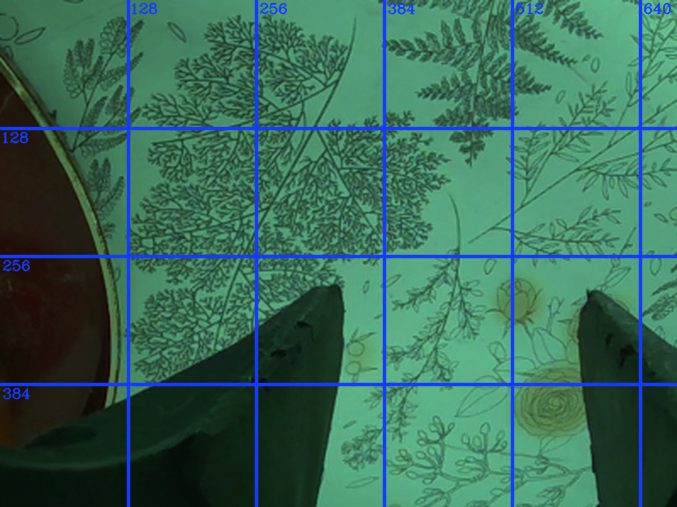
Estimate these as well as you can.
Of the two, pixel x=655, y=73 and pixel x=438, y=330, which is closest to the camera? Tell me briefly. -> Pixel x=655, y=73 is nearer the lens.
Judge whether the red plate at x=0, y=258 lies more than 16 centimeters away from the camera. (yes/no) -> Yes
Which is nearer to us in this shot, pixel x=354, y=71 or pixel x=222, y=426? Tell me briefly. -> Should be pixel x=222, y=426.
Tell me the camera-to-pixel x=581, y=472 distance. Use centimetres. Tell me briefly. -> Estimated at 33.2 centimeters.
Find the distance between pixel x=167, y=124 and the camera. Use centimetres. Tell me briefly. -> It's roughly 25.9 centimeters from the lens.
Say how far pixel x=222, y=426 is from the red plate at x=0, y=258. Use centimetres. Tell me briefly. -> Best guess: 21.8 centimeters.
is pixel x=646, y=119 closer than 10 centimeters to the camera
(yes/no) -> No
